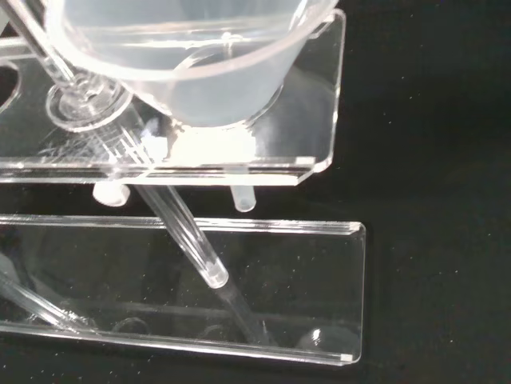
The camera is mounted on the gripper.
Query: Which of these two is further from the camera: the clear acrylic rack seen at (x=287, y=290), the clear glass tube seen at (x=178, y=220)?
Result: the clear acrylic rack
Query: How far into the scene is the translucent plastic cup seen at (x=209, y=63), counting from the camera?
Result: 0.190 meters
